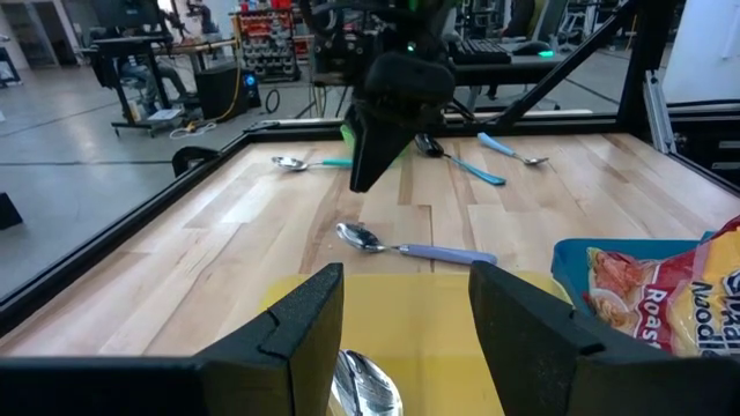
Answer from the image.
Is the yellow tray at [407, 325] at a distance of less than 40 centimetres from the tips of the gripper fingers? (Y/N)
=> Y.
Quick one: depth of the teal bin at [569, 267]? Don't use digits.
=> Twenty-six centimetres.
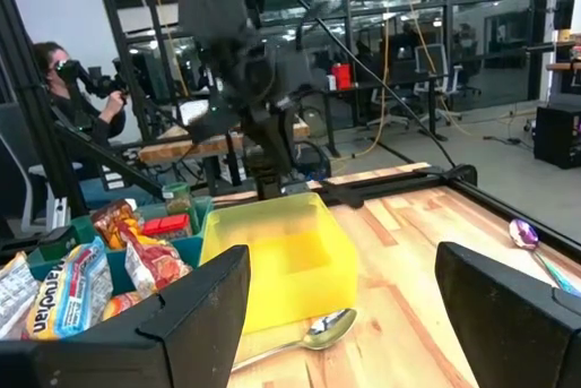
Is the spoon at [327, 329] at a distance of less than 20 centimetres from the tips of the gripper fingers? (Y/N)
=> N.
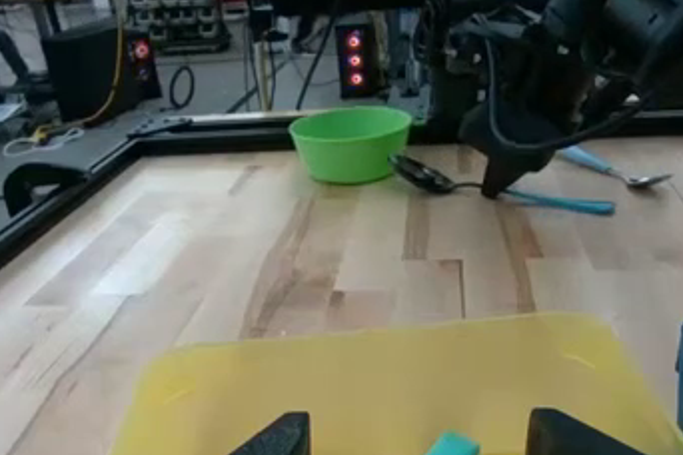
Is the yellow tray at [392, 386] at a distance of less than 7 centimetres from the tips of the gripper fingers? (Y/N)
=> N.
